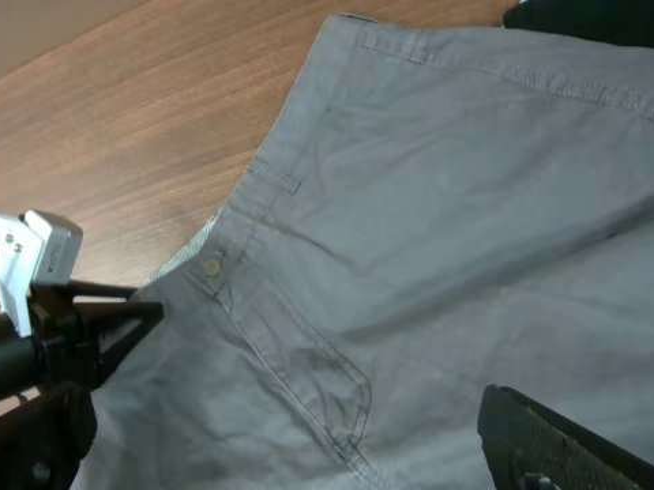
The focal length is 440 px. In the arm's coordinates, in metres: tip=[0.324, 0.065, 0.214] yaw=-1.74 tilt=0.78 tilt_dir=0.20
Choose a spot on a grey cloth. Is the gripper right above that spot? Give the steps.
Grey cloth: pixel (468, 240)
Going straight down, the gripper lands at: (397, 384)
Error right in the image ≈ 0.052 m
Error up in the image ≈ 0.093 m
Image right, in the arm's axes = (cos(yaw), sin(yaw)) = (cos(-1.74), sin(-1.74)) = (-0.168, -0.986)
Image up, in the arm's axes = (-sin(yaw), cos(yaw)) = (0.986, -0.168)
Move = error right * image right + error up * image up = 0.052 * (-0.168, -0.986) + 0.093 * (0.986, -0.168) = (0.083, -0.067) m
New position = tip + move = (0.324, 0.065) + (0.083, -0.067) = (0.407, -0.002) m
Length of the move = sqrt(0.083^2 + (-0.067)^2) = 0.107 m
Lined up (within 0.02 m)? 0.107 >= 0.02, so no
